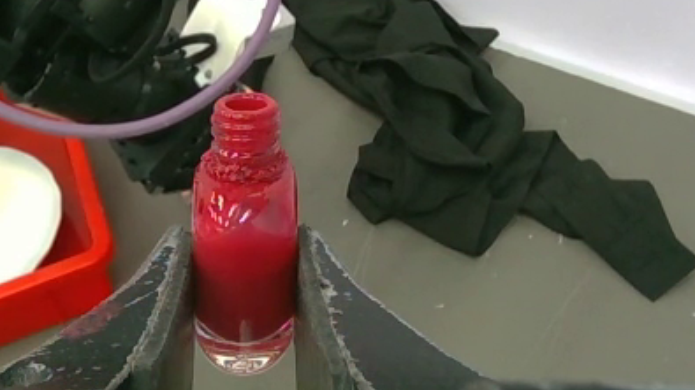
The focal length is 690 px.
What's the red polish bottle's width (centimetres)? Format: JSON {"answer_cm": 1.9}
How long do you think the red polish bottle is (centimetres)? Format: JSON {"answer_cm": 5.5}
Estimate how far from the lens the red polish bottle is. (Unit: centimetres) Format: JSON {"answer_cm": 12.2}
